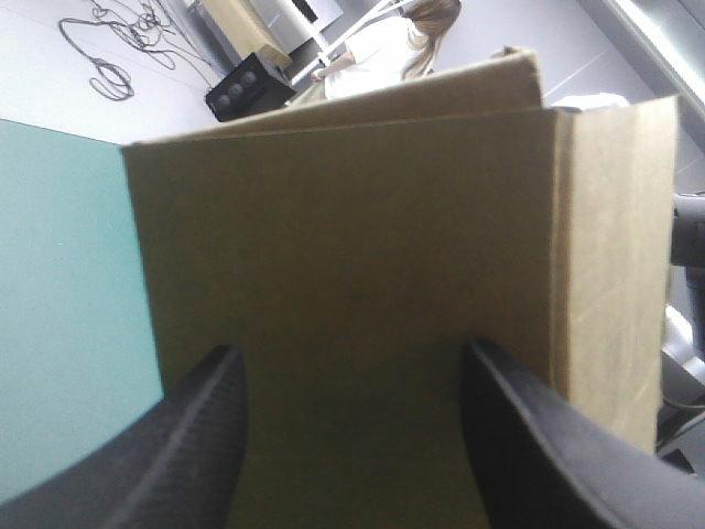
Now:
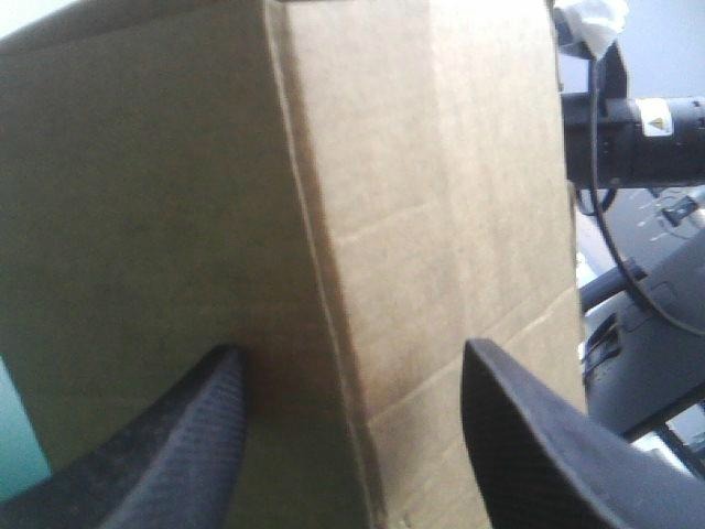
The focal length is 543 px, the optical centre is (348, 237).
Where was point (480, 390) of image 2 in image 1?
on the gripper
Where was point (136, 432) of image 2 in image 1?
on the gripper
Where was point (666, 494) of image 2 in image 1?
on the gripper
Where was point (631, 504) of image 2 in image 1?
on the gripper
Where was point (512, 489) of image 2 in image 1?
on the gripper
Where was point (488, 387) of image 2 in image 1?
on the gripper
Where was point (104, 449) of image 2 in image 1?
on the gripper
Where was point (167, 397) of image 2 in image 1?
on the gripper
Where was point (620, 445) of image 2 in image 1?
on the gripper
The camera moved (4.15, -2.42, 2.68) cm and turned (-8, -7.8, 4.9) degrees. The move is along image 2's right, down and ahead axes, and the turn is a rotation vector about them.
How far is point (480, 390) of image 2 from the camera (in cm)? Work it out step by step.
In image 1: it moves with the camera, so can't triangulate
Depth by eye ≈ 10.4 cm
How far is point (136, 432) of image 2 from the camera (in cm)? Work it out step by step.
In image 1: it moves with the camera, so can't triangulate
Depth by eye ≈ 8.2 cm
